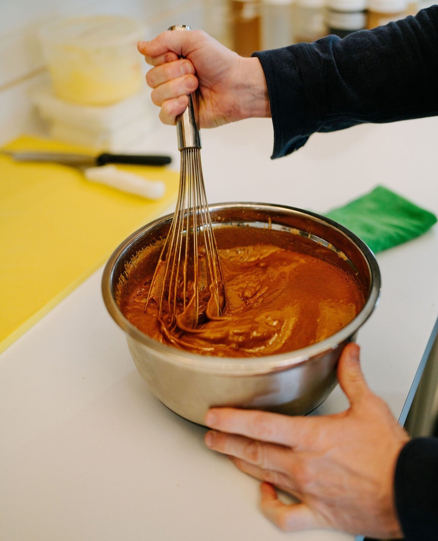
Determine the physical width of the stainless steel mixing bowl at pixel column 246, row 374. Measure in inches. No need to be exact. Answer in JSON. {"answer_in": 8}
farther from camera: the green cloth at pixel column 383, row 218 or the metal whisk at pixel column 188, row 241? Answer in JSON. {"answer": "green cloth"}
Measure the black sweater cuff at pixel column 292, row 95 to the stainless steel mixing bowl at pixel column 246, row 374, straight line. Measure in inches. No need to be exact. Answer in JSON. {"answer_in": 12}
Roughly how far is the white plastic container at pixel column 97, row 120 from the green cloth at pixel column 383, row 218 in the actual scene, in inches? No need to be exact. Answer in JSON. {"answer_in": 16}
